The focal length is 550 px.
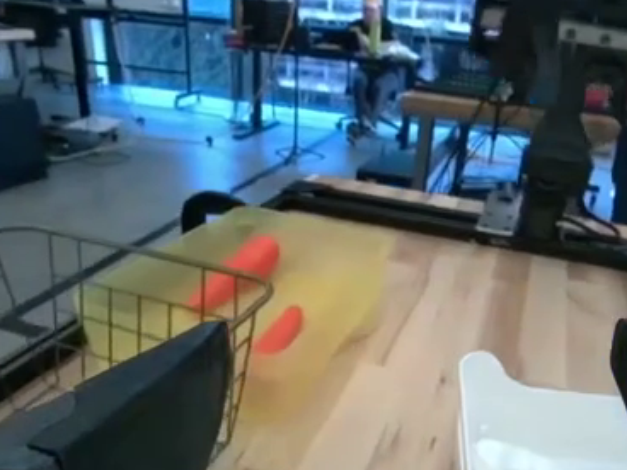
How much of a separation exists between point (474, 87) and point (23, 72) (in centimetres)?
285.1

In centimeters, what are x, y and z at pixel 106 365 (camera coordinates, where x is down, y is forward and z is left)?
(10.5, 46.0, 16.5)

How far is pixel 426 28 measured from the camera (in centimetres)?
415.8

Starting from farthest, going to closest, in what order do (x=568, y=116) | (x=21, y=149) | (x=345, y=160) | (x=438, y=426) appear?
(x=345, y=160) → (x=21, y=149) → (x=568, y=116) → (x=438, y=426)

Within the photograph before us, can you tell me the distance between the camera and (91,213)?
311.7cm

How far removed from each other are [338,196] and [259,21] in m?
3.80

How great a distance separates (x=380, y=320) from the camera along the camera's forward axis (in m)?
0.55

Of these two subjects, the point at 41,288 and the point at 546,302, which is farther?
the point at 41,288

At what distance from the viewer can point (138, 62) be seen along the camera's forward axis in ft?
16.72

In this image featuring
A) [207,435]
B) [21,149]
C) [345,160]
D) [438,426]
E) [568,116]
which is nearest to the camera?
[207,435]

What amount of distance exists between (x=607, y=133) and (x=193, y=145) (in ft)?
11.11

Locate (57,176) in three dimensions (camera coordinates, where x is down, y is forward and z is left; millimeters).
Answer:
(-369, 3683, 1609)

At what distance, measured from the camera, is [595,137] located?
1769 millimetres

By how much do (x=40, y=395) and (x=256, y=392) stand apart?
170 millimetres

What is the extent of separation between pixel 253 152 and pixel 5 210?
178.8cm

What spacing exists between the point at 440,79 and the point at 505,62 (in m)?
2.01

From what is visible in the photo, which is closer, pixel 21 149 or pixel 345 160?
pixel 21 149

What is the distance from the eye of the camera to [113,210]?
318.3 centimetres

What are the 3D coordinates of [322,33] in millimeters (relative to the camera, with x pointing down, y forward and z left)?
(-1506, 4177, -82)

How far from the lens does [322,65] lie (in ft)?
14.89

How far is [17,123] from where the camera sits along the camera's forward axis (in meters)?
3.38

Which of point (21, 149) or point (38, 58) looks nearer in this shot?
point (21, 149)

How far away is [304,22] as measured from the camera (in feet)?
13.94
